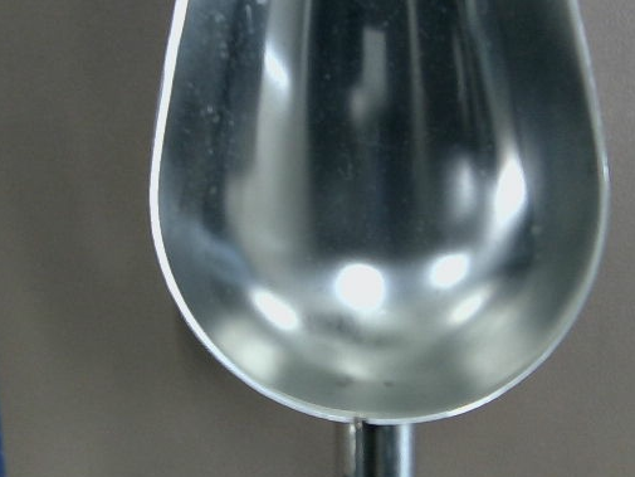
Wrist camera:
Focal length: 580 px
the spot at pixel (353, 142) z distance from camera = 6.2 inches.
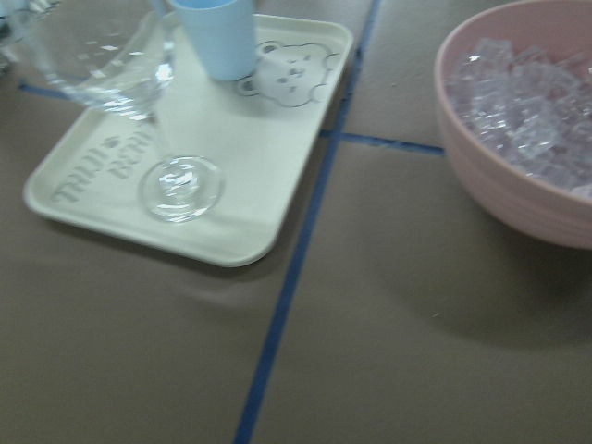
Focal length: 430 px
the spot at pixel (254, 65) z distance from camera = 17.3 inches.
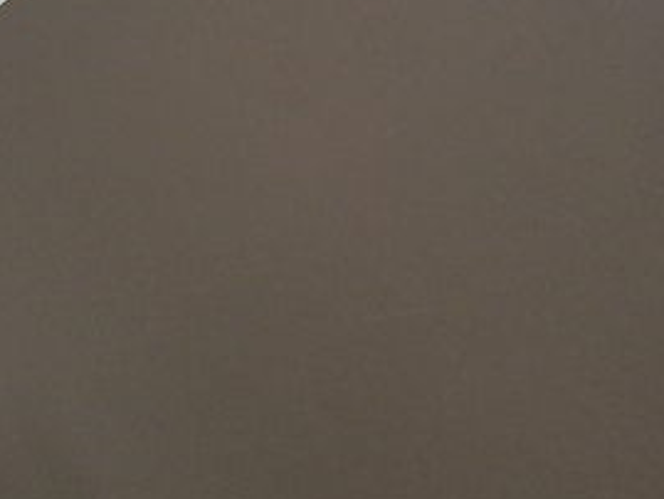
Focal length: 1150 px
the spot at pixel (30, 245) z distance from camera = 17.5 inches.
